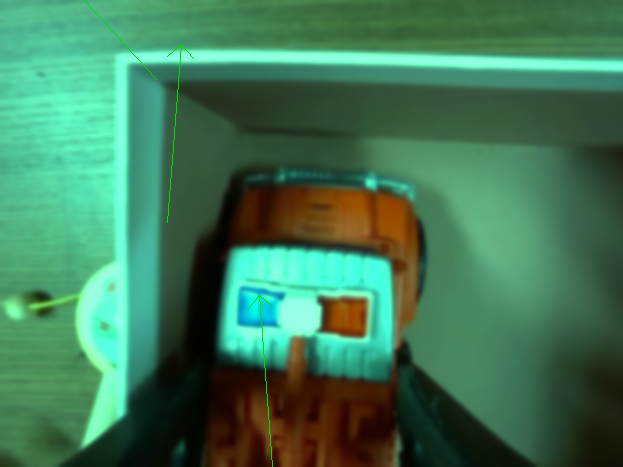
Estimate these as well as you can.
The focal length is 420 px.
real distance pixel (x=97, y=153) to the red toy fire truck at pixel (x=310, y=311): 126 mm
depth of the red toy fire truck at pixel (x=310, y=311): 89 mm
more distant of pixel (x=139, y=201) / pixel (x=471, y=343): Pixel (x=471, y=343)
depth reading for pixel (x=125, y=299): 75 mm
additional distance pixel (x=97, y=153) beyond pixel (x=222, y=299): 75 mm
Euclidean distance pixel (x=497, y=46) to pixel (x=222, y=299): 132 mm
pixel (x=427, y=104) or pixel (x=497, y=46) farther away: Pixel (x=497, y=46)
